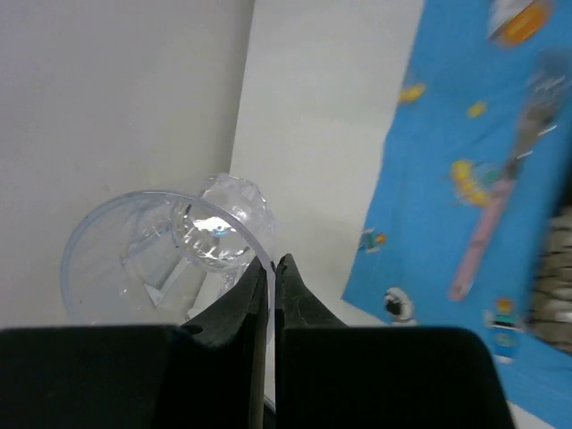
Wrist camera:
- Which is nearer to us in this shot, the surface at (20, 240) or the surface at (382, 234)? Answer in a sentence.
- That would be the surface at (382, 234).
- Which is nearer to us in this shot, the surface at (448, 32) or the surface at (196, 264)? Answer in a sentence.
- That would be the surface at (196, 264).
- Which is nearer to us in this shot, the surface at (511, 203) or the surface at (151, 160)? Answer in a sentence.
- That would be the surface at (511, 203).
